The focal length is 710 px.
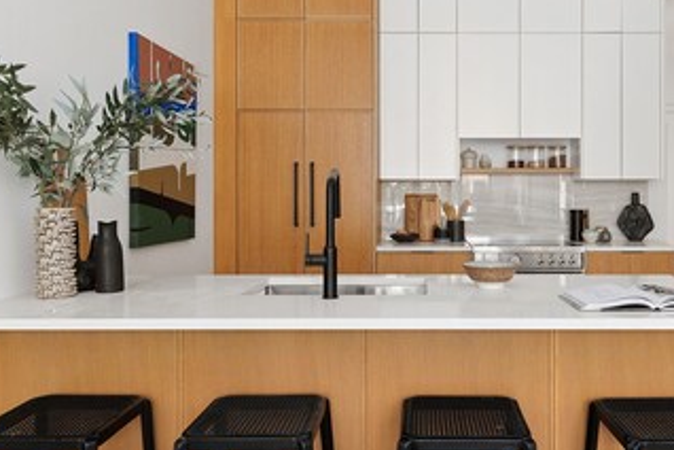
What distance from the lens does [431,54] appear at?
4755 mm

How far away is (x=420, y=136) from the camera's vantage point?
15.7 ft

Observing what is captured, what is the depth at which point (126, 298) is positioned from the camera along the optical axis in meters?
2.24

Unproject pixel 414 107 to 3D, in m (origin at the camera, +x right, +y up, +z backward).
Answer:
(0.54, 0.80, -4.78)

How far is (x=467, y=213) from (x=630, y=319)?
3349 millimetres

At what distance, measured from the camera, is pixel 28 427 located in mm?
1826

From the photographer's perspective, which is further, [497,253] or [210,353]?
[497,253]

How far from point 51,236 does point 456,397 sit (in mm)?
1274

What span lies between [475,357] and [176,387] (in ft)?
2.92

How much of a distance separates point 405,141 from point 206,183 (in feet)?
4.45

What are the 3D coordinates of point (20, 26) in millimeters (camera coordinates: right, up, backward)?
(-1009, 642, -2403)

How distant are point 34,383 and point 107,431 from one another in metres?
0.52

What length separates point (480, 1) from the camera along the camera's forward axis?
4717 mm

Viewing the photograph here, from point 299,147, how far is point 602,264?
6.79 ft

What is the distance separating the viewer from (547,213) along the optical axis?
16.7 ft

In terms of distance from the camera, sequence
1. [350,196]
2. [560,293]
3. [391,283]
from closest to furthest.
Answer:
[560,293] → [391,283] → [350,196]

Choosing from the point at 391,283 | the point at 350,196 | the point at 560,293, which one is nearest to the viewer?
the point at 560,293

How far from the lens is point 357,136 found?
4.47m

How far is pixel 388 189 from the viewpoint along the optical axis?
510cm

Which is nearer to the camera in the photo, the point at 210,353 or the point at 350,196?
the point at 210,353

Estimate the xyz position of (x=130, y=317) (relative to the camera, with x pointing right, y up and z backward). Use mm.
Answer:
(-506, -227, -1850)

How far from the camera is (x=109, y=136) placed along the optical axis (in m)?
2.29

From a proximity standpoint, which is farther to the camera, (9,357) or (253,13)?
(253,13)
